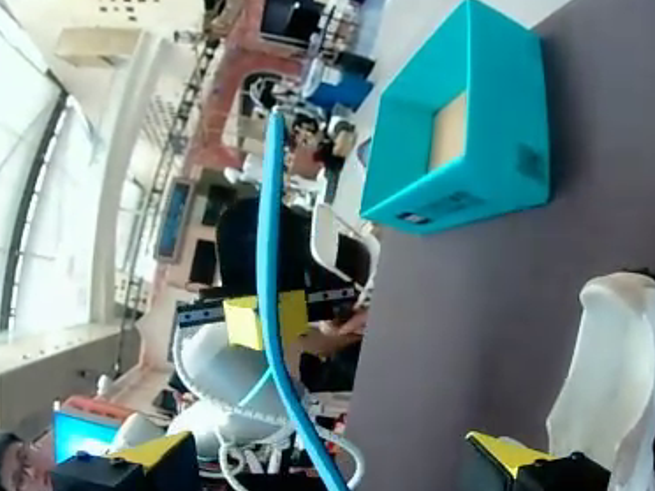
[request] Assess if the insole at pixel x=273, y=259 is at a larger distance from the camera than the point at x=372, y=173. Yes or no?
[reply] no
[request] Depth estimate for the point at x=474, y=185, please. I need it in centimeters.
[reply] 43.5
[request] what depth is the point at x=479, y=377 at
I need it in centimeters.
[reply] 46.3
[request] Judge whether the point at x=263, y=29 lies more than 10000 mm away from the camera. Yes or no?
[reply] no
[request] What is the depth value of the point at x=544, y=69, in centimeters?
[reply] 44.7
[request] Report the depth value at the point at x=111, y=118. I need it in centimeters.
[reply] 655.3
